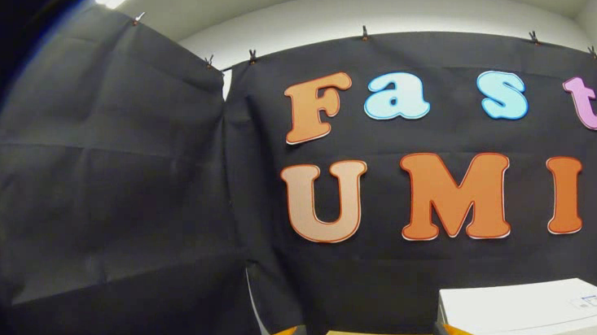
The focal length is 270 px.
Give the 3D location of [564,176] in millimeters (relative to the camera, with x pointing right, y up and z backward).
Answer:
(882, 28, -542)

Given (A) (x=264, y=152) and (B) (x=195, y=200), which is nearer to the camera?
(B) (x=195, y=200)

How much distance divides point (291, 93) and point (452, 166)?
2.384ft

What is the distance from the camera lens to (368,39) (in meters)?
1.017

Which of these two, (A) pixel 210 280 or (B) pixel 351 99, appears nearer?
(A) pixel 210 280

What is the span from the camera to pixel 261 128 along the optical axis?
3.706ft

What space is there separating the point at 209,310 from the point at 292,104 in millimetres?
944

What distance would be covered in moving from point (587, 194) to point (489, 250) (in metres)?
0.480

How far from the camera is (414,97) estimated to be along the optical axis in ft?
2.842

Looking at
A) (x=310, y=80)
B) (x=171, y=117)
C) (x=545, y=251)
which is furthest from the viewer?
(x=310, y=80)

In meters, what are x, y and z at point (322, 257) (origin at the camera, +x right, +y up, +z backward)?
(0.080, -0.366, -0.883)

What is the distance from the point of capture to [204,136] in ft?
3.473

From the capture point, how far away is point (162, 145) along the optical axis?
0.832 m

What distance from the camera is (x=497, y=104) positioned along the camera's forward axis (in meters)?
0.718

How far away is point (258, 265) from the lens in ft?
3.318

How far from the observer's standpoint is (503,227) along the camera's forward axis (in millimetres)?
614

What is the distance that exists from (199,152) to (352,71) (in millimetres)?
703

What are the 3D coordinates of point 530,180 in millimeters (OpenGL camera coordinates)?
(744, -6, -604)

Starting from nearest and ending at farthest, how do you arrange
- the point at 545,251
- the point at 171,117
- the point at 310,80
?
the point at 545,251
the point at 171,117
the point at 310,80

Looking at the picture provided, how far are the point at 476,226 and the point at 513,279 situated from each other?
25.9cm

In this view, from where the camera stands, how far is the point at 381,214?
31.95 inches

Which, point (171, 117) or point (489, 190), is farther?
point (171, 117)

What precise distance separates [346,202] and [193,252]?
1.863ft
